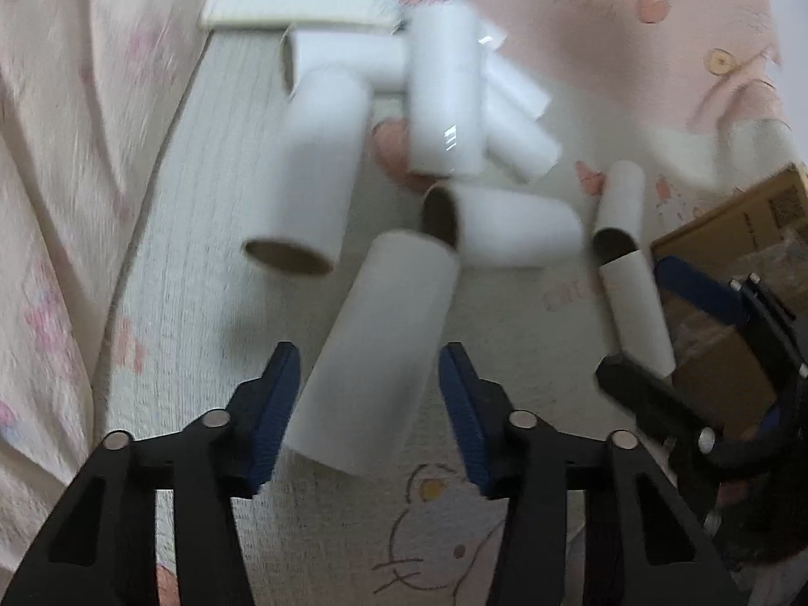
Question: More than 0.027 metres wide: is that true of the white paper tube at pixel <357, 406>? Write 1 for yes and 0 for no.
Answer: 1

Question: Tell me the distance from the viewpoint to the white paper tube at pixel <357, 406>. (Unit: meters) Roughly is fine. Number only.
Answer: 0.12

